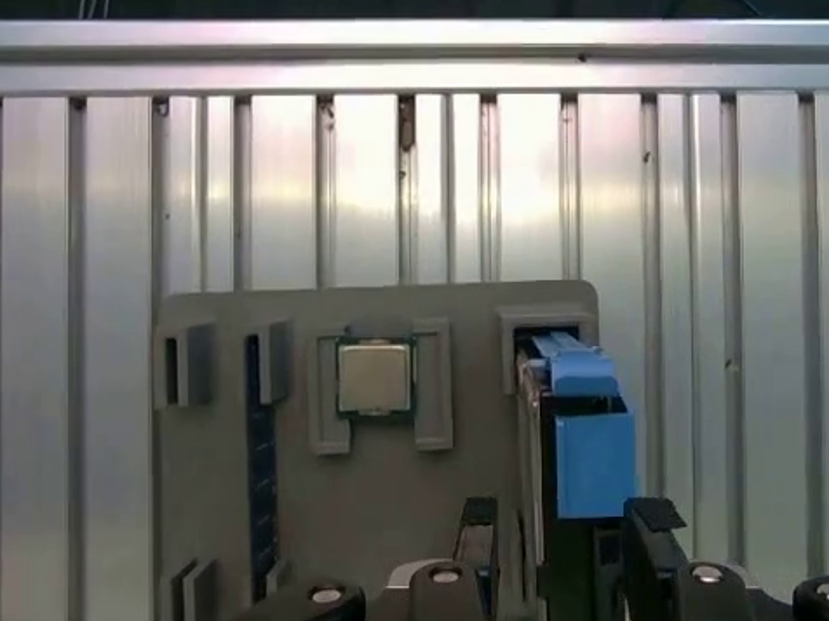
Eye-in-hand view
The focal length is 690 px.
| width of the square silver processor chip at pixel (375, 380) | 3.3 centimetres. |
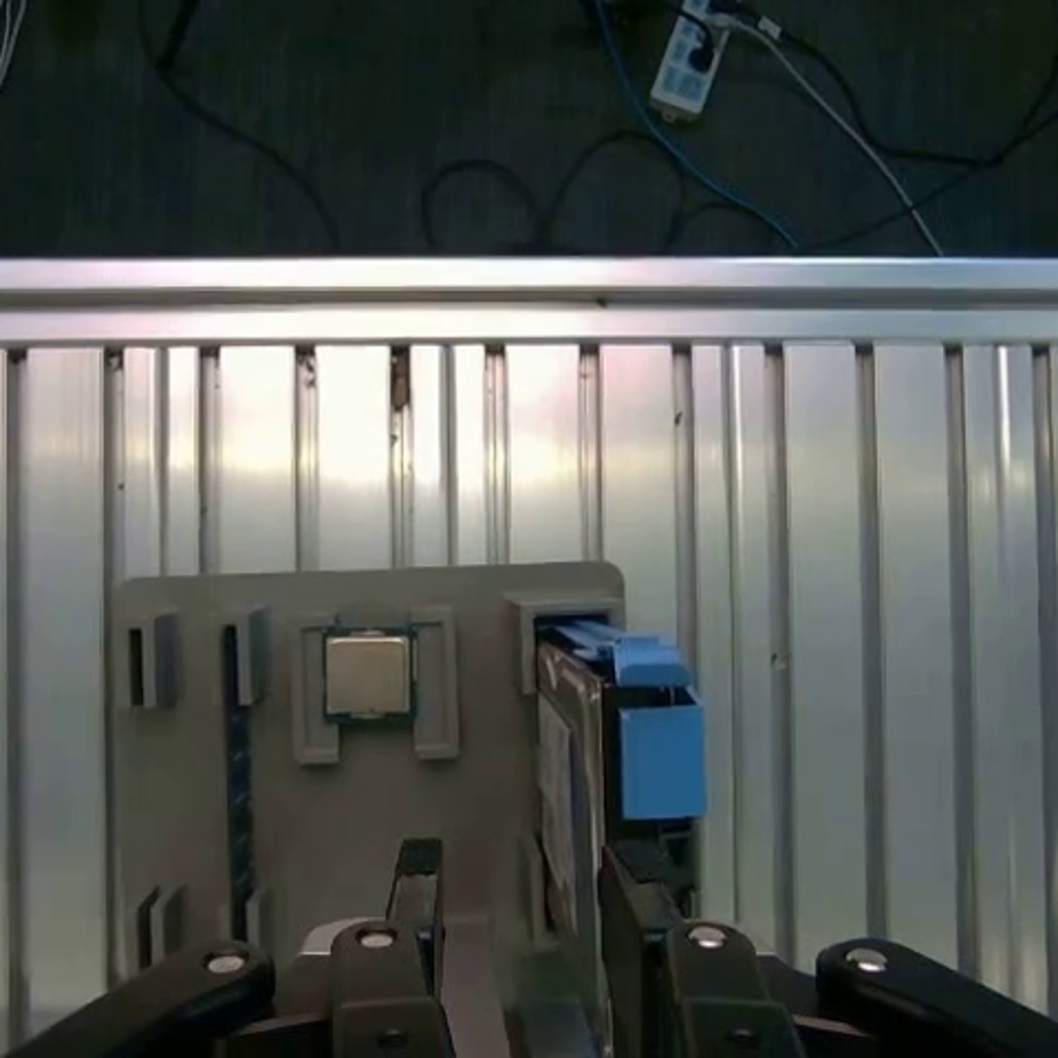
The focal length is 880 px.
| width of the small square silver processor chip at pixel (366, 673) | 3.4 centimetres. |
